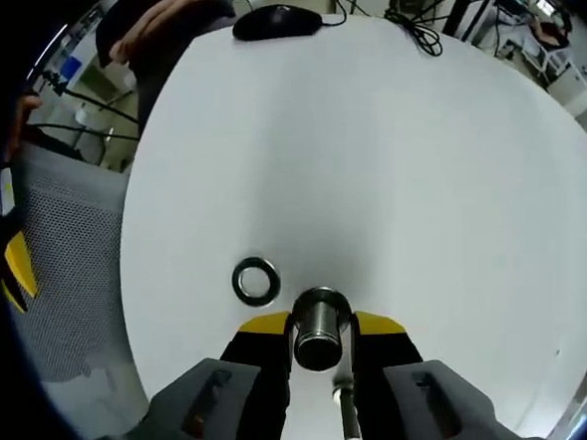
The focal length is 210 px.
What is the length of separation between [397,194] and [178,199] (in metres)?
0.176

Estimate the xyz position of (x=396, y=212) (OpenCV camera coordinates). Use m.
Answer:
(0.072, -0.005, 0.137)

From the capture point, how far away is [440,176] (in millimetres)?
135

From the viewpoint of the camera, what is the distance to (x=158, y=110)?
0.192 meters

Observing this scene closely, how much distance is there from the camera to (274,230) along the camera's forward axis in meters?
0.147

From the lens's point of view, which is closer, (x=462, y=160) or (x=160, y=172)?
(x=462, y=160)

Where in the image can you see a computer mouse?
(276, 21)

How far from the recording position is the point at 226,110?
172 mm

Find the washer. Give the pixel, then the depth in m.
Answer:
(255, 281), 0.143 m

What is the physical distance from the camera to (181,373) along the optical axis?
142 millimetres

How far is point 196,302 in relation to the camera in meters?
0.149

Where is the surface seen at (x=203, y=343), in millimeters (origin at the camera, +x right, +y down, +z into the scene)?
(-77, 102, 143)

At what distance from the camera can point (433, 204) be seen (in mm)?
133

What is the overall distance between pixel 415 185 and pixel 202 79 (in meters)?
0.246

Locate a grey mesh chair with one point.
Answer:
(56, 272)

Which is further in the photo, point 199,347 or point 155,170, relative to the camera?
point 155,170

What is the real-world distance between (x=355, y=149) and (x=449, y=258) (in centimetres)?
11.1

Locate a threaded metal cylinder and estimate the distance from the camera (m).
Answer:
[319,334], 0.073 m

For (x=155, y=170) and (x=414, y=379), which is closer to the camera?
(x=414, y=379)

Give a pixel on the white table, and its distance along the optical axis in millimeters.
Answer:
(400, 162), 141 millimeters

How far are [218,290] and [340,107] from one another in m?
0.175

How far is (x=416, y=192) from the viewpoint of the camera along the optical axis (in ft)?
0.447
